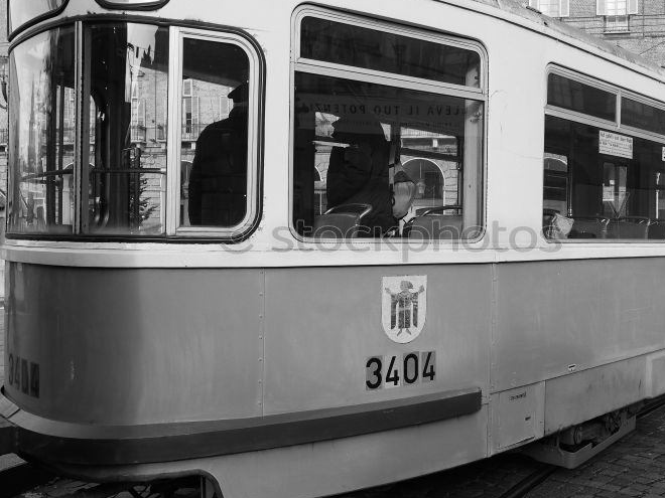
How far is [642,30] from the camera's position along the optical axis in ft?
118

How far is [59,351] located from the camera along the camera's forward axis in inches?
124

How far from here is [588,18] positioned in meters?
36.7

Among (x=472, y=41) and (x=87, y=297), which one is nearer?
(x=87, y=297)

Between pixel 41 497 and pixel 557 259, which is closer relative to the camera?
pixel 41 497

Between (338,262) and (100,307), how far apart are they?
1003 millimetres

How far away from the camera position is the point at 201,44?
315 cm

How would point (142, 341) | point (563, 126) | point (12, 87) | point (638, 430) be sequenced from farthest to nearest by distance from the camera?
point (638, 430), point (563, 126), point (12, 87), point (142, 341)

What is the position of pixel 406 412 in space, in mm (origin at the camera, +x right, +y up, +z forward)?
(346, -763, 3558)

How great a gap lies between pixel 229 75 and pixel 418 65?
37.2 inches

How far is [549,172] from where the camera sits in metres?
4.33

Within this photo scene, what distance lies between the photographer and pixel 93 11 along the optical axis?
10.2 ft

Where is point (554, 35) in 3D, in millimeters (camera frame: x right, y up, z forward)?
(1273, 1226, 4306)

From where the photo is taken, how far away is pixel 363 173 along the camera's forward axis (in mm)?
3629

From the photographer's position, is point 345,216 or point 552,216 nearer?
point 345,216

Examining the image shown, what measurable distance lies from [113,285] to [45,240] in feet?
1.52

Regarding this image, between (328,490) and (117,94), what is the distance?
74.3 inches

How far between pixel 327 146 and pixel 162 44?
2.68 feet

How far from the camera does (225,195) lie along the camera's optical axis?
3217mm

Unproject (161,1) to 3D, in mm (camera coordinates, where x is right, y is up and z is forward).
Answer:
(-669, 976, 3070)

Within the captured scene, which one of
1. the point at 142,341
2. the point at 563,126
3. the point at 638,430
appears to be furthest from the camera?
the point at 638,430

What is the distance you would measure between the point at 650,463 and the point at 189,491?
323cm

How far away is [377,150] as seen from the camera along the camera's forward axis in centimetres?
367
